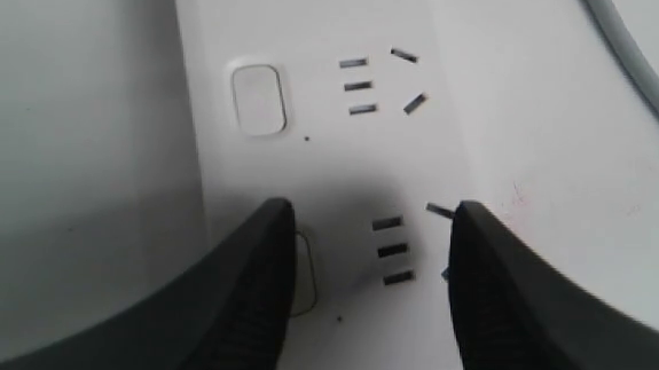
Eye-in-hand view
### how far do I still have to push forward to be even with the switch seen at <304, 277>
Approx. 8 mm.

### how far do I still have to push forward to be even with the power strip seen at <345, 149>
Approx. 27 mm.

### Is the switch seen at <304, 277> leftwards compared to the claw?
Yep.

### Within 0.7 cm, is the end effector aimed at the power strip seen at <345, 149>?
Nope.

